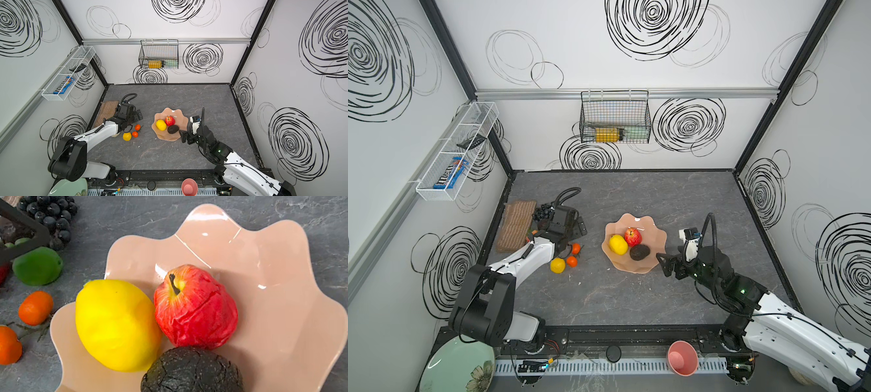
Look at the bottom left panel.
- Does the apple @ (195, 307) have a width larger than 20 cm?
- No.
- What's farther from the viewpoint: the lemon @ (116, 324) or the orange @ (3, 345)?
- The orange.
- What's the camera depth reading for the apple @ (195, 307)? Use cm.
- 24.4 cm.
